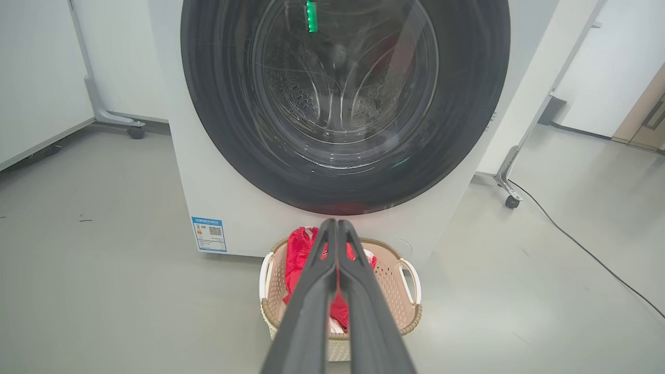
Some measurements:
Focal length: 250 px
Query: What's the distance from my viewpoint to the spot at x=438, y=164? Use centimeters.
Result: 43.5 centimeters
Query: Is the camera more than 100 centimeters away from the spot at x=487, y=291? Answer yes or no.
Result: no
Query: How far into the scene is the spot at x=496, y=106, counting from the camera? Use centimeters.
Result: 37.9 centimeters
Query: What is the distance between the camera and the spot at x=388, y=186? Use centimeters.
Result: 46.3 centimeters
